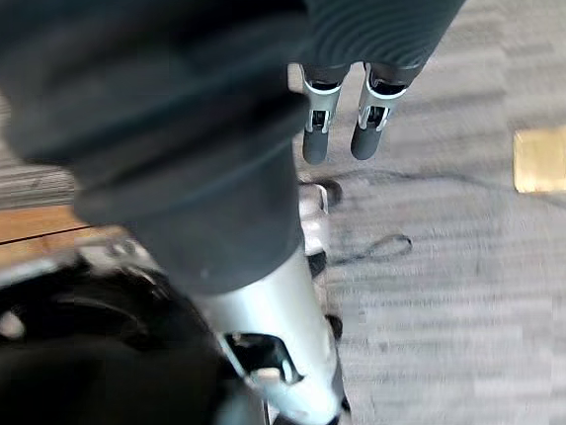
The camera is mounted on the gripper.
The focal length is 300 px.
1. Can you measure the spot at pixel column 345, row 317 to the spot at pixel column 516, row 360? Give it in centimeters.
38.4 centimeters
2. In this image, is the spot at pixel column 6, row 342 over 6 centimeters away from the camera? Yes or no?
yes
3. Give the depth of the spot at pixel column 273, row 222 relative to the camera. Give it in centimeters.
9.0 centimeters
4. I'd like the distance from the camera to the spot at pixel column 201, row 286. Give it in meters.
0.095 meters
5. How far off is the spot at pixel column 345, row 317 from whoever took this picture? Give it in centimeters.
69.3 centimeters
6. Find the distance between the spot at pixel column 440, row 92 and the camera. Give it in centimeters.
61.7 centimeters
